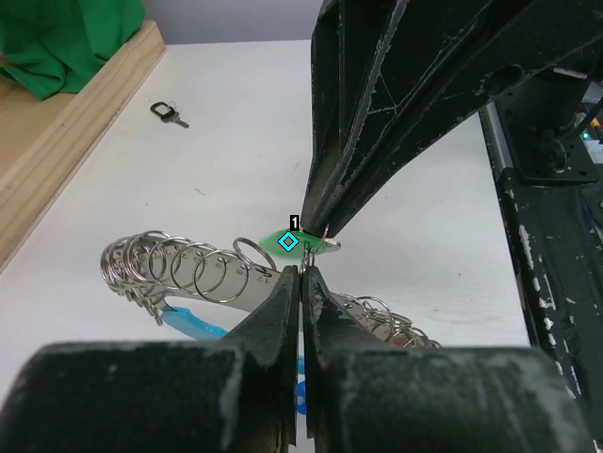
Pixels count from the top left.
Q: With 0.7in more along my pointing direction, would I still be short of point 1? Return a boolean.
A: false
